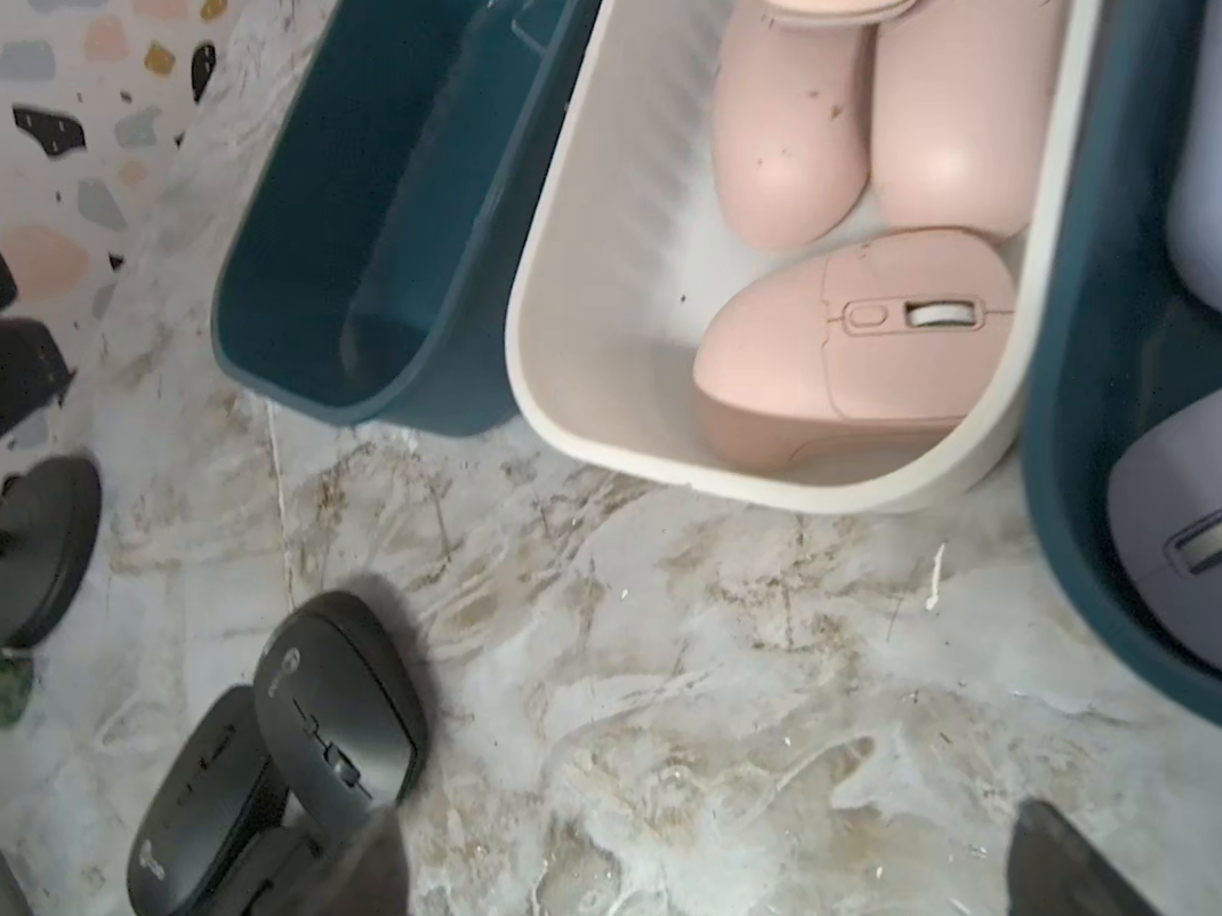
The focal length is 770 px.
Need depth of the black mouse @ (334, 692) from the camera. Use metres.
The depth is 0.298 m.
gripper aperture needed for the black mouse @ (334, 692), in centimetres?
Roughly 6.3 cm.
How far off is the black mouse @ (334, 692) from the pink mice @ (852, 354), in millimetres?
235 mm or so.
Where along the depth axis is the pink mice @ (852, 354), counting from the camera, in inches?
8.6 in from the camera.
